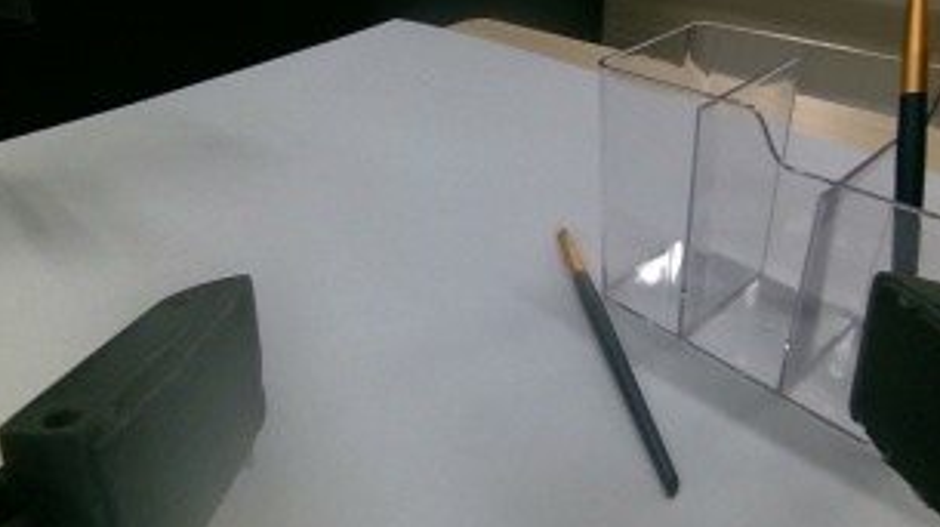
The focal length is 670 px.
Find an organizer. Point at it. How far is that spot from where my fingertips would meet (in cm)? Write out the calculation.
Where the fingertips would meet: at (547, 311), depth ≈ 11.2 cm
Organizer: at (753, 211), depth ≈ 20.5 cm
Ahead = object depth - fingertip depth = 20.5 - 11.2 = 9.3 cm
Right of the fingertips ≈ 7.1 cm
Down from the fingertips ≈ -2.4 cm
Total distance = sqrt(ahead^2 + right^2 + down^2) = sqrt(9.3^2 + 7.1^2 + (-2.4)^2) = 11.9 cm
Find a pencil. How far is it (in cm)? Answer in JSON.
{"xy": [590, 297], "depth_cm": 27.8}
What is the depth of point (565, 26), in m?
1.34
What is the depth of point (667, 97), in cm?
21.0
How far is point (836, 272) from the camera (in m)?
0.19
